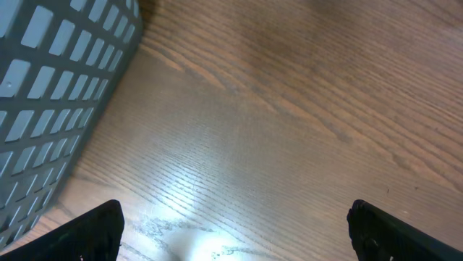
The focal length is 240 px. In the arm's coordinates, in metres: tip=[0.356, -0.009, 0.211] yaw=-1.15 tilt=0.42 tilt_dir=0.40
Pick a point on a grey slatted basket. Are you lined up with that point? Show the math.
Grey slatted basket: pixel (69, 39)
Spot straight below the gripper: (230, 150)
Offset right in the picture ≈ -0.123 m
Offset up in the picture ≈ 0.100 m
Picture right, in the arm's axes = (cos(yaw), sin(yaw)) = (cos(-1.15), sin(-1.15)) = (0.408, -0.913)
Picture up, in the arm's axes = (-sin(yaw), cos(yaw)) = (0.913, 0.408)
Move = offset right × picture right + offset up × picture up = -0.123 × (0.408, -0.913) + 0.100 × (0.913, 0.408) = (0.041, 0.153) m
New position = tip + move = (0.356, -0.009) + (0.041, 0.153) = (0.397, 0.144) m
Distance to move = √(0.041² + 0.153²) = 0.158 m
Lined up (within 0.02 m)? 0.158 ≥ 0.02, so no
